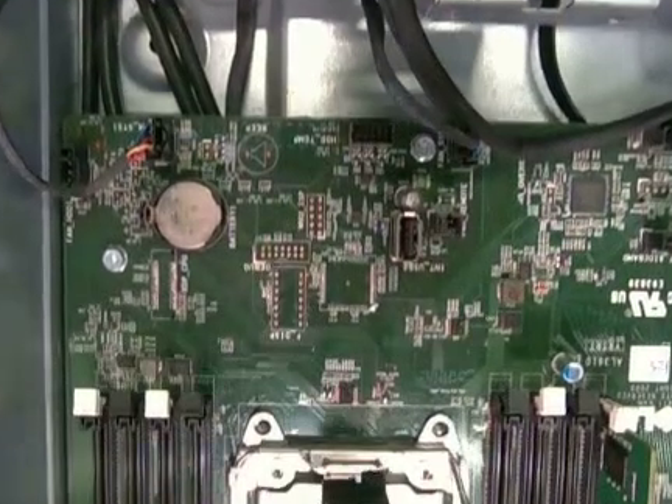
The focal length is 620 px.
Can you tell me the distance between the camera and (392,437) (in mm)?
196

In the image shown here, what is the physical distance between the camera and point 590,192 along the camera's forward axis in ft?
0.632

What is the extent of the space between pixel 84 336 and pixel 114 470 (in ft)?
0.142

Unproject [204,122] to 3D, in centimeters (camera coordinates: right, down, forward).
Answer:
(-4.0, -4.0, 18.8)

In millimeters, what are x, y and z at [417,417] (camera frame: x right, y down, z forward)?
(26, 52, 196)

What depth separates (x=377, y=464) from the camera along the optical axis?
0.624 feet

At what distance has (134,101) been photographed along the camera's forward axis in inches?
8.01

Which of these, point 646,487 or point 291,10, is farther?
point 291,10

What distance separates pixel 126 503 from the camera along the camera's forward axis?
19.3cm

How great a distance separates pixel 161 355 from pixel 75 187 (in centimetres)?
5.7

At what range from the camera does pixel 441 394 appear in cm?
19.6

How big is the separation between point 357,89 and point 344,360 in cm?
8.7

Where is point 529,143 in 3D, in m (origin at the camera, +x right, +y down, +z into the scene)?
(0.056, -0.031, 0.179)

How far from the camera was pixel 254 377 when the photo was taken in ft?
0.634

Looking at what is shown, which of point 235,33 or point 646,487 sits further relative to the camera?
point 235,33

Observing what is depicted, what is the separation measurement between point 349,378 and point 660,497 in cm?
10.9

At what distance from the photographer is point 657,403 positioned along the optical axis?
19.9 centimetres

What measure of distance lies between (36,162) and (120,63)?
4.8 centimetres

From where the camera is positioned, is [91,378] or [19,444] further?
[91,378]

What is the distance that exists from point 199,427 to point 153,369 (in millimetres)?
23

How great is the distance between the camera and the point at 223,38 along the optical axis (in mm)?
202
